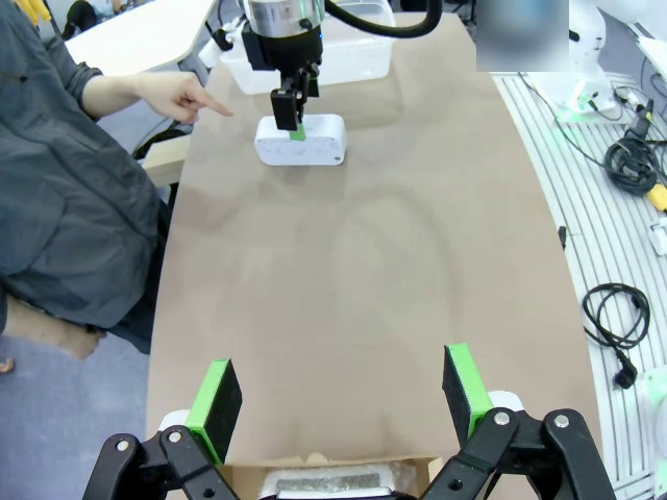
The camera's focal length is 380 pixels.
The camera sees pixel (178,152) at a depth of 160 centimetres.
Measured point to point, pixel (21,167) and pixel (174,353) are 35 centimetres apart.
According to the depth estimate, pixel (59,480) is 121 centimetres from the camera.
